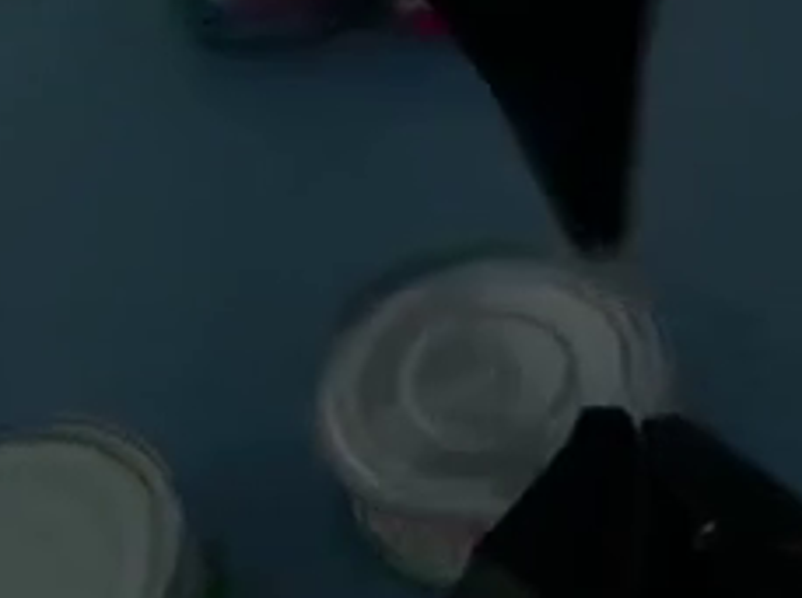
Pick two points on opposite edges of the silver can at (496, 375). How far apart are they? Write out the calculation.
Actual size ≈ 7.8 cm
Endpoints: (350, 495), (611, 283)
Size in the image = √((611 - 350)² + (495 - 283)²) = 336 px
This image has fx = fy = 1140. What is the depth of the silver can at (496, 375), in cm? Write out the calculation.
Depth = focal length · actual size / size in the image = 1140 · 7.8 / 336 = 26.5 cm
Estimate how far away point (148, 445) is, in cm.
29.8
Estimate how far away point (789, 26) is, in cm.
41.5
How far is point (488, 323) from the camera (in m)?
0.26
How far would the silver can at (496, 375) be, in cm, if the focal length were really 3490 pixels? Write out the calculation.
Depth = focal length · actual size / size in the image = 3490 · 7.8 / 336 = 81.0 cm
